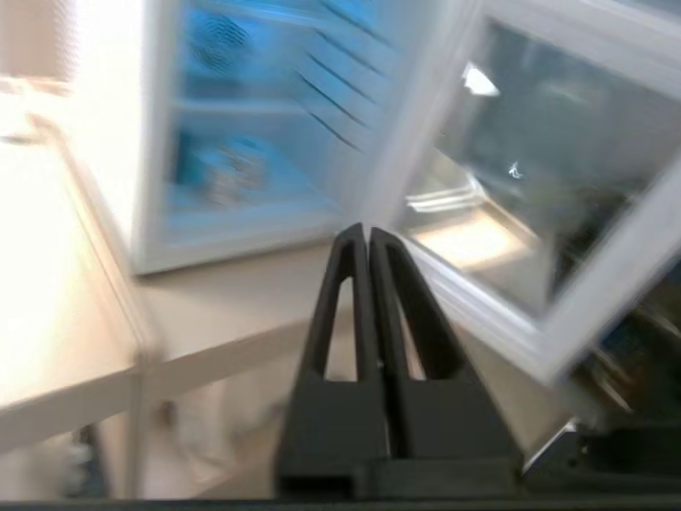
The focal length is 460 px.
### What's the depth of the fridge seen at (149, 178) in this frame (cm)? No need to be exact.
Roughly 50 cm.

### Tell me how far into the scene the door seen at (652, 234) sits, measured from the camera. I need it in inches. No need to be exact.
About 18 in.

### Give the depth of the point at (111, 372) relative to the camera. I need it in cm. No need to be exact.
Approximately 50 cm.

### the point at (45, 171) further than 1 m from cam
No.

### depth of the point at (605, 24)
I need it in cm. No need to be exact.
It's 45 cm away.

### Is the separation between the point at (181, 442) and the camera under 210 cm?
Yes.

